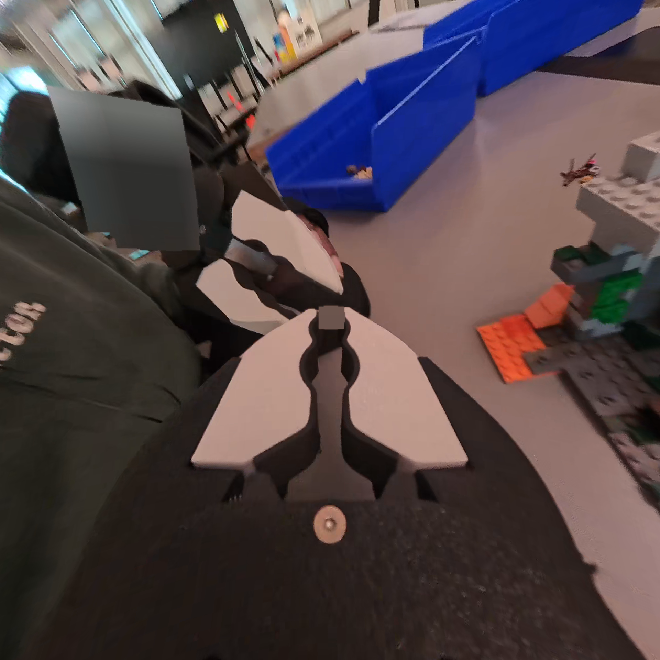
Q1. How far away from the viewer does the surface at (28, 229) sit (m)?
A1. Looks like 0.223 metres.

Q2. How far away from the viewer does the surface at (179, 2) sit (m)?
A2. Looks like 3.928 metres.

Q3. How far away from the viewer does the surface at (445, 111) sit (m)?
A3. Looks like 0.384 metres.

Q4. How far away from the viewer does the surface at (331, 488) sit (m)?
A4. Looks like 0.186 metres.

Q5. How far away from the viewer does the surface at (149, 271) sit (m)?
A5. Looks like 0.332 metres.

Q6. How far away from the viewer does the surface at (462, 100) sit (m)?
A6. Looks like 0.405 metres.

